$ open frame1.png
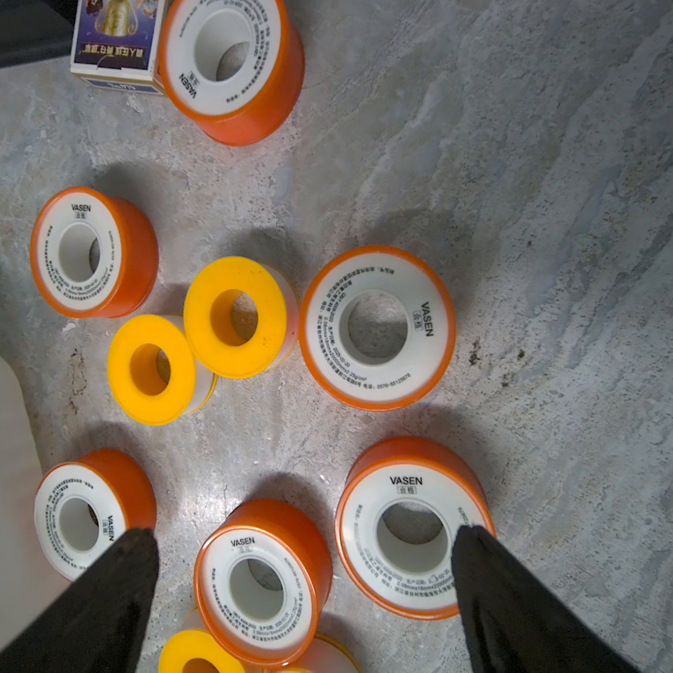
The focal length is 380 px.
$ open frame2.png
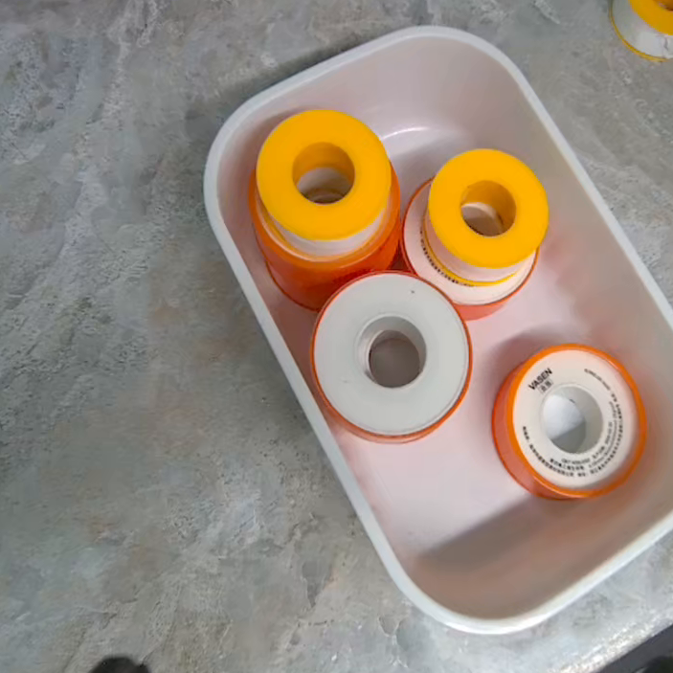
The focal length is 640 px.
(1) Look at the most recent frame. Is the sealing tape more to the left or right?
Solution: Right.
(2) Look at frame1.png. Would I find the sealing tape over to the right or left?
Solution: Left.
